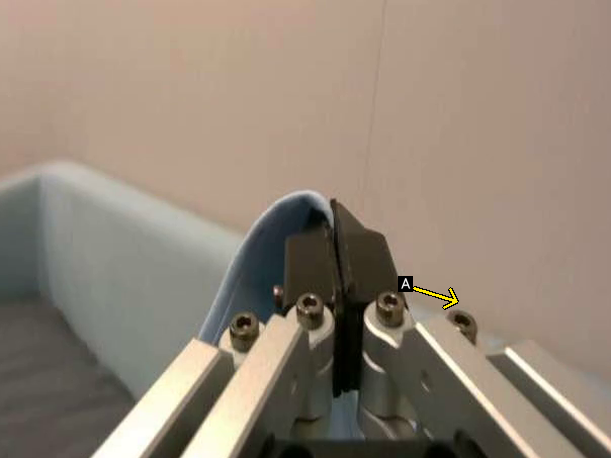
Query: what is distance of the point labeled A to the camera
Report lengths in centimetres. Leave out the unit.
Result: 51.5
